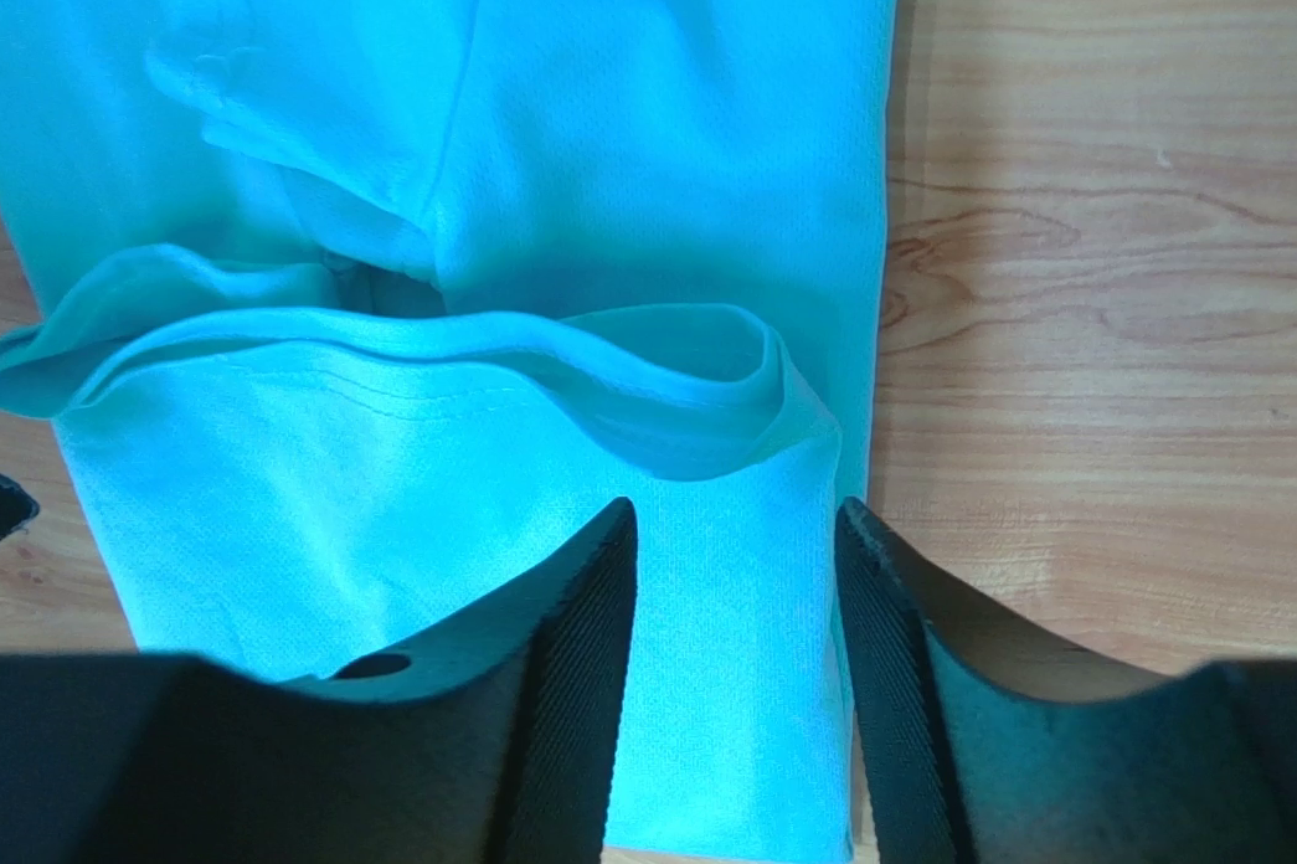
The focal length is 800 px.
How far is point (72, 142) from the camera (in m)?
0.198
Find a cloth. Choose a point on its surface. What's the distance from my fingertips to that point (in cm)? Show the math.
Where the fingertips would meet: at (740, 506), depth ≈ 14.9 cm
Cloth: at (447, 216), depth ≈ 16.5 cm
Ahead = object depth − fingertip depth = 16.5 − 14.9 = 1.6 cm
Right of the fingertips ≈ -6.1 cm
Down from the fingertips ≈ -5.8 cm
Total distance = √(ahead² + right² + down²) = √(1.6² + (-6.1)² + (-5.8)²) = 8.6 cm
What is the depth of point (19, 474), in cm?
26.9
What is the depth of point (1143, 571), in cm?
18.7
